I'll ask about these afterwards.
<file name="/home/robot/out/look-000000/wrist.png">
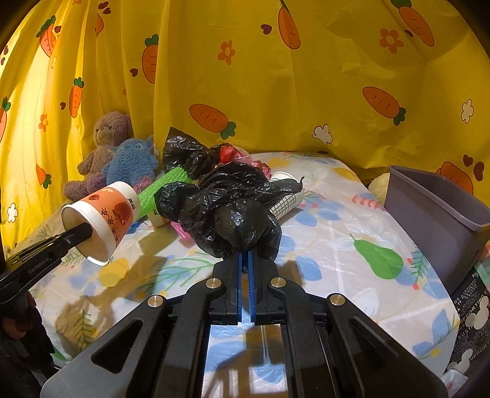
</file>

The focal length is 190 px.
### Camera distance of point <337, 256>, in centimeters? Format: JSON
{"estimate_cm": 21.8}

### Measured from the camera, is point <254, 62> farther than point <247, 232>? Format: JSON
{"estimate": true}

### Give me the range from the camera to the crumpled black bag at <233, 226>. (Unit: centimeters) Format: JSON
{"estimate_cm": 10.8}

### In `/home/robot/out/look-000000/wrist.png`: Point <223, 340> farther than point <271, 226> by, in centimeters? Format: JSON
{"estimate_cm": 2.1}

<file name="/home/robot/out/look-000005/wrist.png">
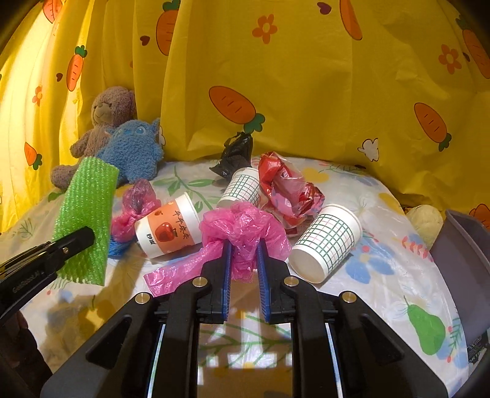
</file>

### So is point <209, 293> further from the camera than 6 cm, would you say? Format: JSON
{"estimate": true}

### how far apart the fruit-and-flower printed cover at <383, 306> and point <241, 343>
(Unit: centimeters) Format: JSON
{"estimate_cm": 16.2}

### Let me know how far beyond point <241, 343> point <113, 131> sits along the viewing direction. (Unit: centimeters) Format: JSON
{"estimate_cm": 28.9}

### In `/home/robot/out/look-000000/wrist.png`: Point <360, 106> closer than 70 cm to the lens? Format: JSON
{"estimate": true}

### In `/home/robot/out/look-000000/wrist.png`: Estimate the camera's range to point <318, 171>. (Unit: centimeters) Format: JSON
{"estimate_cm": 42.7}

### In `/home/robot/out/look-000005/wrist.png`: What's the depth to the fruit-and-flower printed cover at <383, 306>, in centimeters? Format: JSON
{"estimate_cm": 14.7}

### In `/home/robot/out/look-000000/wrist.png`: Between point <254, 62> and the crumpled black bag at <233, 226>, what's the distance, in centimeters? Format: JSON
{"estimate_cm": 47.7}

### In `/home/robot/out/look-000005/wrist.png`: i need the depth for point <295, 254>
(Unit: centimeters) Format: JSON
{"estimate_cm": 19.2}

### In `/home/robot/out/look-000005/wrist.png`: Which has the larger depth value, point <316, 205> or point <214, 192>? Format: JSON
{"estimate": "point <214, 192>"}

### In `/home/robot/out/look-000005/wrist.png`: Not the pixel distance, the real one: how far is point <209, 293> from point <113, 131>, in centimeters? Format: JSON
{"estimate_cm": 55.7}

